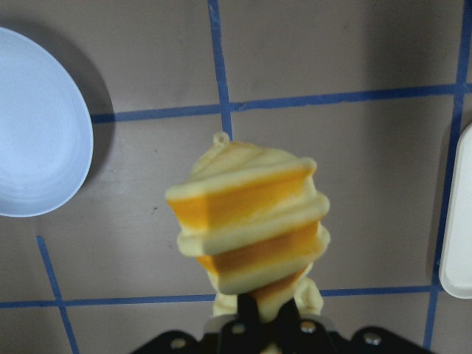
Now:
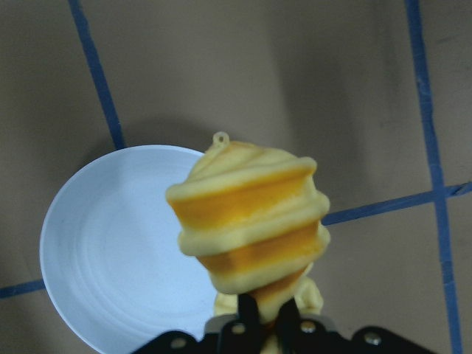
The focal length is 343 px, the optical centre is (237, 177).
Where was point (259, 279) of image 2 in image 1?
moved
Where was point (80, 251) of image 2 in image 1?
out of view
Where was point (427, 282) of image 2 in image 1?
hidden
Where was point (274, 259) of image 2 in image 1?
moved
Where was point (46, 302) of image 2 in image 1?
out of view
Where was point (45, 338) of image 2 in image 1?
out of view
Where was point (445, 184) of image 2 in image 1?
[230, 100]
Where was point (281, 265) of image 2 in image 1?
moved
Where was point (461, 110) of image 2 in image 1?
[243, 39]
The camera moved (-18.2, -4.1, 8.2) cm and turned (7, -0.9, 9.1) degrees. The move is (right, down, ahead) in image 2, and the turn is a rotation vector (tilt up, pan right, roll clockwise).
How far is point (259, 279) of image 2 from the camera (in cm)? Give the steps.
Same point in image 1: it moved, so can't triangulate
Estimated depth ≈ 12.4 cm
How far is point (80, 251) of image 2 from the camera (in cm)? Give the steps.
Same point in image 1: out of view, so can't triangulate
Estimated depth ≈ 29.4 cm
